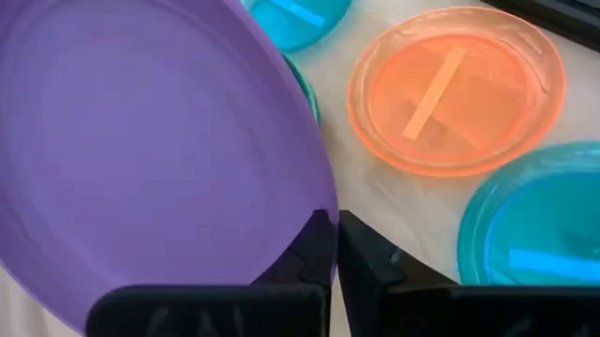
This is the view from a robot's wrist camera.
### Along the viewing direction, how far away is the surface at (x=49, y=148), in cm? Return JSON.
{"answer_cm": 13.5}

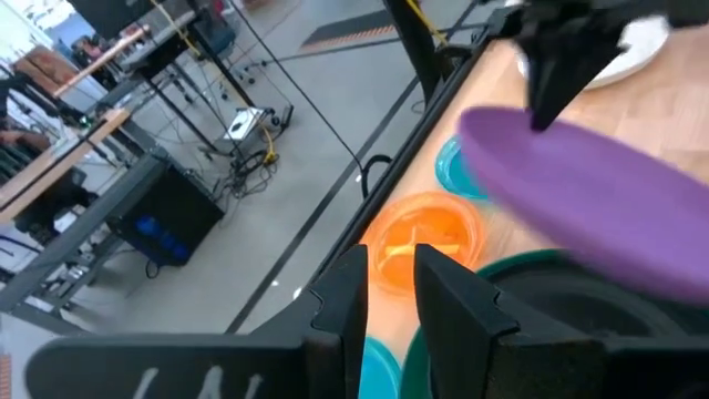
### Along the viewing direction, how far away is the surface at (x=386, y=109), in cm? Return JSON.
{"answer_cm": 252.7}

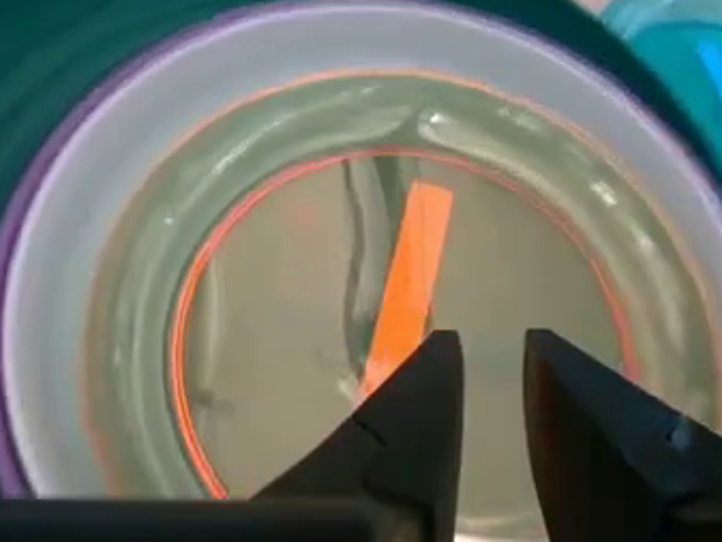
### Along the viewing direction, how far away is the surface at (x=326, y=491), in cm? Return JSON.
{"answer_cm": 6.0}

